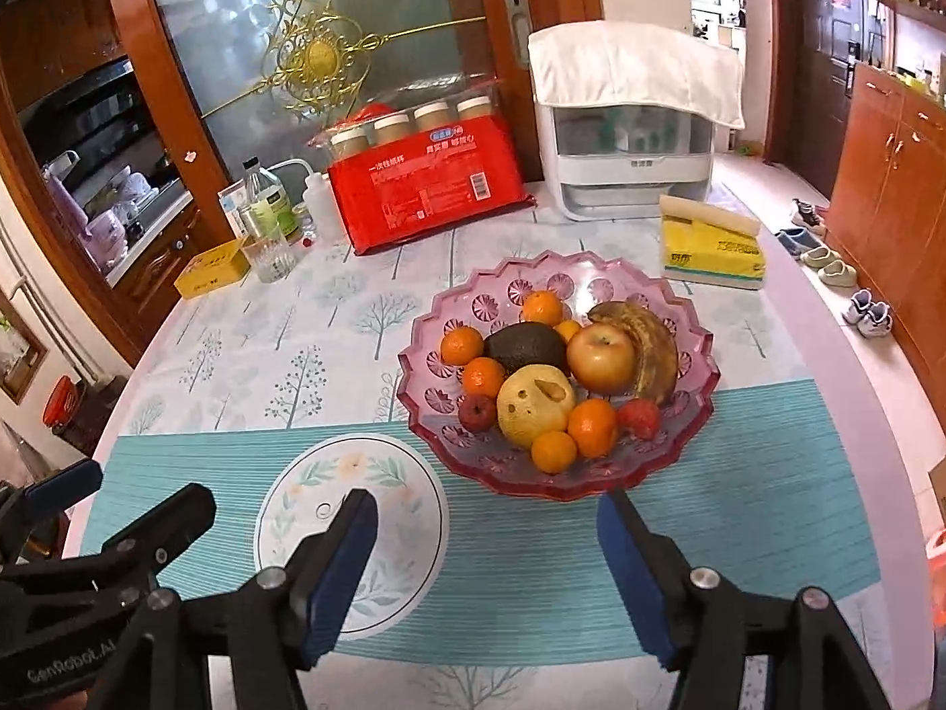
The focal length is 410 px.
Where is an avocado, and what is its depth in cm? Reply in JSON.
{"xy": [520, 345], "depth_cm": 37.2}
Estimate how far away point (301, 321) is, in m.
0.547
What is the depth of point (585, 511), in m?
0.321
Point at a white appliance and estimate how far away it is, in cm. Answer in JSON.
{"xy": [628, 99], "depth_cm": 38.9}
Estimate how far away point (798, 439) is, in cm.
31.2
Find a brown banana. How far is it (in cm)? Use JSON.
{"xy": [658, 357], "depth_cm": 32.4}
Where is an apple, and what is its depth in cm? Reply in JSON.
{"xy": [603, 357], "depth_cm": 34.2}
